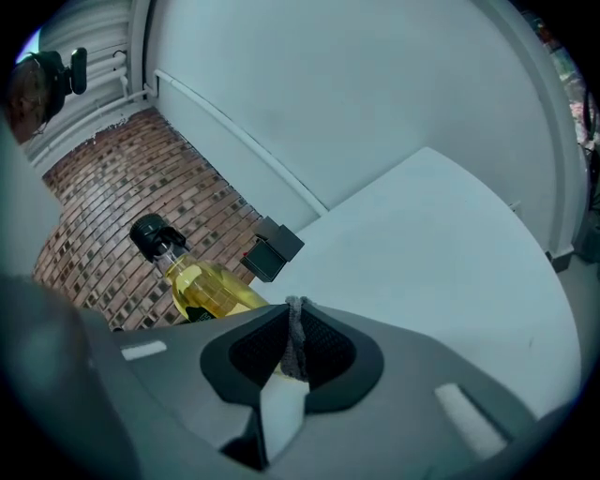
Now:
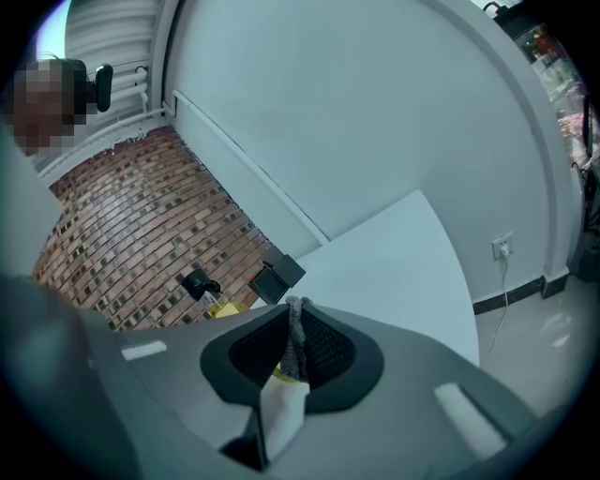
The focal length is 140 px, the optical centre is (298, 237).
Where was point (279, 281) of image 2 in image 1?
[275, 255]
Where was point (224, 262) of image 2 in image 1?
[215, 243]
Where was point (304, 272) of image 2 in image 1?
[302, 243]
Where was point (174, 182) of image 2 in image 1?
[158, 163]
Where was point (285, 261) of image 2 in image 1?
[281, 232]
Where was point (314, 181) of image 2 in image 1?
[310, 143]
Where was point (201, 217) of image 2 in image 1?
[188, 196]
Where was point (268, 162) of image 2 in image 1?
[258, 127]
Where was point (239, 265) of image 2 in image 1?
[232, 245]
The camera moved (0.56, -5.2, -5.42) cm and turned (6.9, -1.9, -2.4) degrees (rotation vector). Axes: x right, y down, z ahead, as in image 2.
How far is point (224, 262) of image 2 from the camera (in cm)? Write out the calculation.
Match in image 1: (215, 243)
Lens distortion: too large to triangulate
Depth: about 75.1 cm
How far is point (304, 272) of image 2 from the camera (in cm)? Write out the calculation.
Match in image 1: (302, 243)
Lens distortion: small
Corrected for the turn = (302, 243) rotated by (-6.9, 1.9, 2.4) degrees = (306, 260)
Shift in y = 260 - 272 = -12 px
Pixels from centre = 260 - 237 = 23 px
Depth = (focal length * move down - pixels from centre * move ahead) / shift = (140 * (-5.2) - 23 * (-5.42)) / (-12) = (-728 - (-124.66)) / (-12) = -603.34 / (-12) = 50.3 cm
